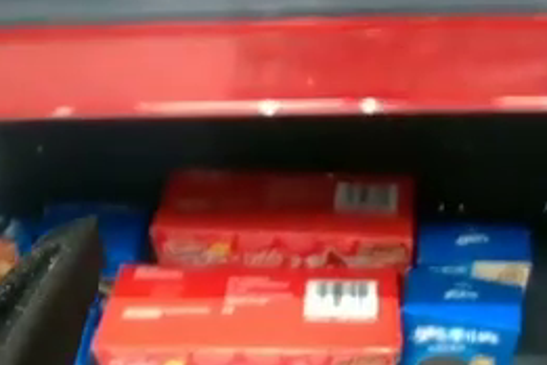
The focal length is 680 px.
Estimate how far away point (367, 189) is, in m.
0.64
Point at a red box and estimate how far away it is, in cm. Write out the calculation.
Position in the image: (248, 353)
Edges: (95, 354), (396, 357)
Apparent span = sqrt((396 - 95)^2 + (357 - 354)^2) = 301 px
True span ≈ 24.0 cm
Distance = focal length * true span / apparent span = 680 * 24.0 / 301 = 54.2 cm
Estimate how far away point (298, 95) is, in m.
0.32
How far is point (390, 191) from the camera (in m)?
0.64
